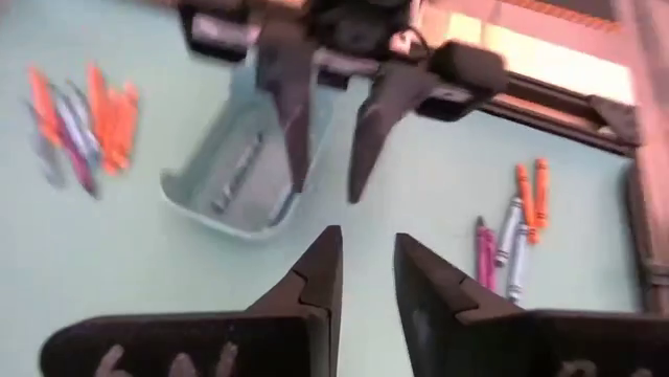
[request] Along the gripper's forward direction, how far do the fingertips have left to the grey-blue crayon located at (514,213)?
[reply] ~0.215 m
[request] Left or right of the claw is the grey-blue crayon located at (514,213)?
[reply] right
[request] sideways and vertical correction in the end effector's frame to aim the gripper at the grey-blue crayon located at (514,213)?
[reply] right 0.163 m, then down 0.083 m
